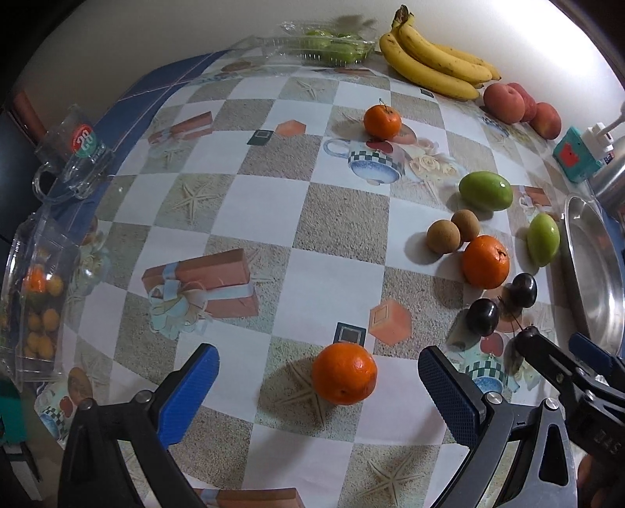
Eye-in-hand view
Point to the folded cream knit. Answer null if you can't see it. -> null
